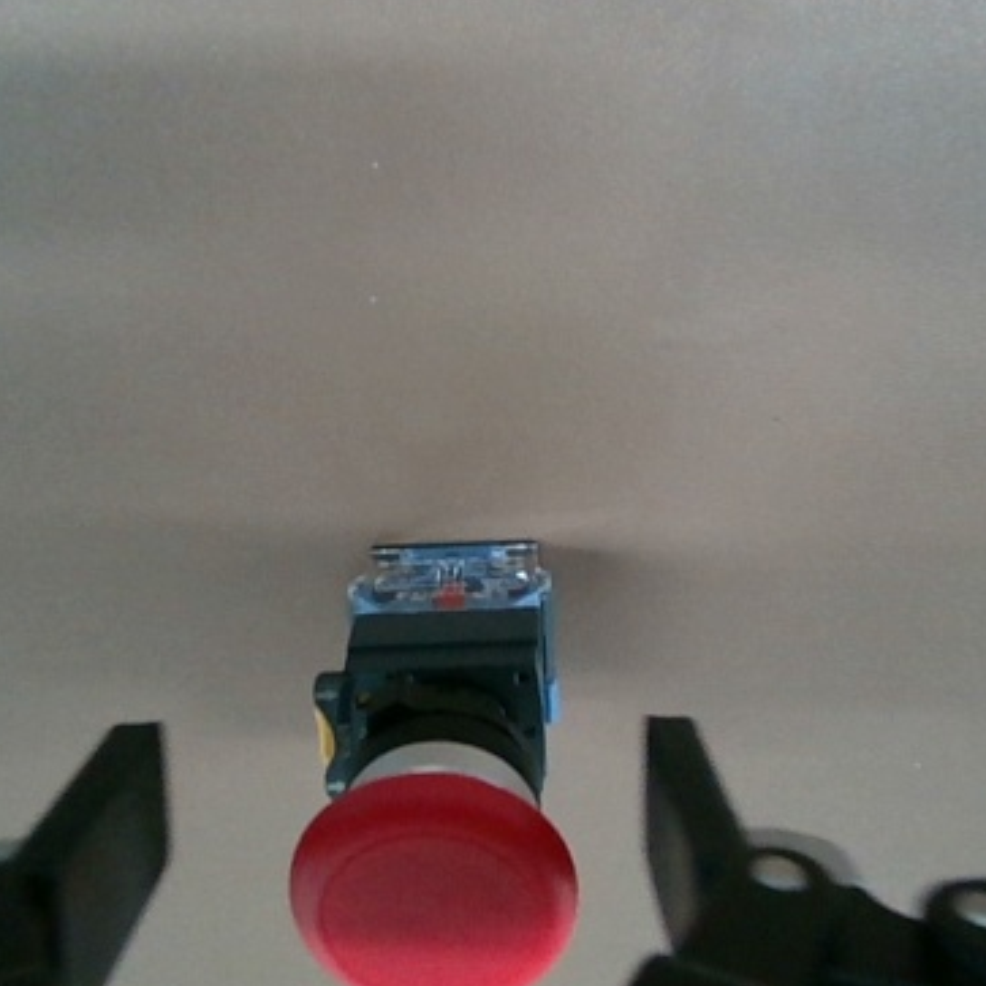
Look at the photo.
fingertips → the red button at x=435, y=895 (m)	0.027
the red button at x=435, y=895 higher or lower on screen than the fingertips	lower
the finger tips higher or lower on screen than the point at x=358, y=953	higher
